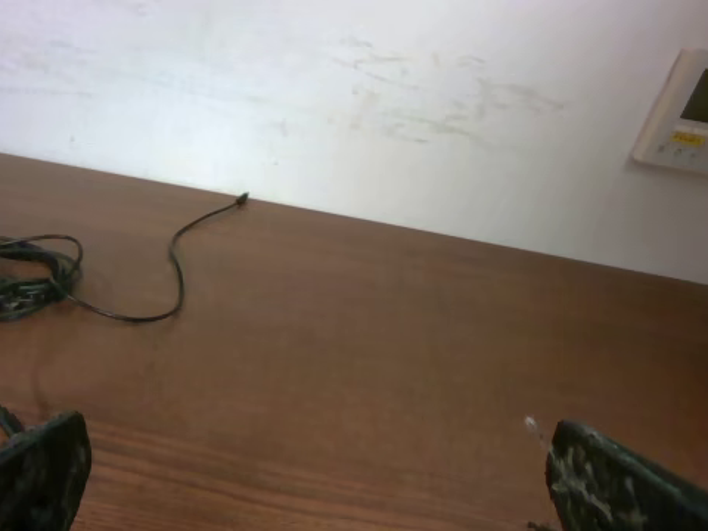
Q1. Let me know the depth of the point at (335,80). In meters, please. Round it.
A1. The camera is 0.55 m from the point at (335,80).

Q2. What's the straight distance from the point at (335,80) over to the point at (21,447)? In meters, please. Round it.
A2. Estimated: 0.54 m.

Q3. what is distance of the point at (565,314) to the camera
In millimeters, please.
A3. Close to 520 mm.

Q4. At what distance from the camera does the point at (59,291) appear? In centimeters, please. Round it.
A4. 36 cm from the camera.

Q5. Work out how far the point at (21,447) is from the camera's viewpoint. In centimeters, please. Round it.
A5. Approximately 7 cm.

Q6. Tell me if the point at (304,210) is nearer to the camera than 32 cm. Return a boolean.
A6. false

